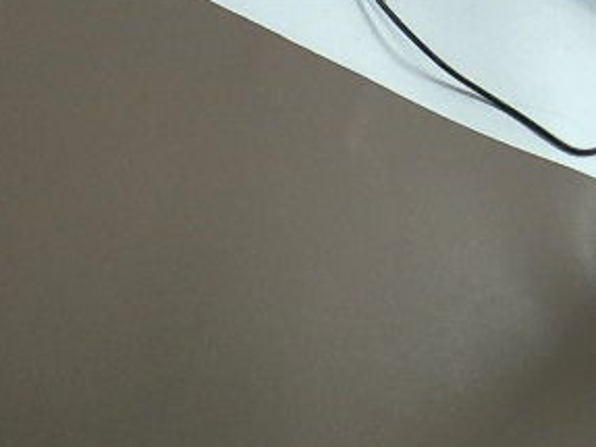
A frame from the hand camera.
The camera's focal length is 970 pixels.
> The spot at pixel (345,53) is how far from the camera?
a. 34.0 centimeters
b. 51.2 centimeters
b. 51.2 centimeters
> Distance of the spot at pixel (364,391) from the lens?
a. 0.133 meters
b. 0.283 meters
b. 0.283 meters
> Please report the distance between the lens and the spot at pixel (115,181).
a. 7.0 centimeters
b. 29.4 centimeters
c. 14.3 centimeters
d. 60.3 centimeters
b. 29.4 centimeters
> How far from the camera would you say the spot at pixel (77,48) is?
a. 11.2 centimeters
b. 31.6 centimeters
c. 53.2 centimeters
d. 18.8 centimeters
b. 31.6 centimeters
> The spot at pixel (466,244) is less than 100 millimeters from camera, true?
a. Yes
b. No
b. No
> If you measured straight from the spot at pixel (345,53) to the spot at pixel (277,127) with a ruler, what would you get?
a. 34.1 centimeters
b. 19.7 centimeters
b. 19.7 centimeters
